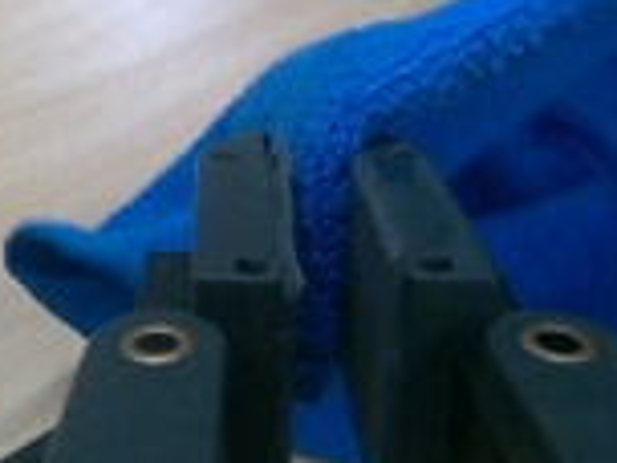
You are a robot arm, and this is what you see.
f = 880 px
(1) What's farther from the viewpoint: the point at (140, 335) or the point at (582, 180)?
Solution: The point at (582, 180) is farther.
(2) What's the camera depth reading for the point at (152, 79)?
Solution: Maybe 280 mm.
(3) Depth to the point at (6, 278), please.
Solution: Somewhere near 230 mm.
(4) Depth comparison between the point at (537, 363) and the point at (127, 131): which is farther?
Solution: the point at (127, 131)
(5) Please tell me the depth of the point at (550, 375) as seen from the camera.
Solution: Depth: 69 mm.
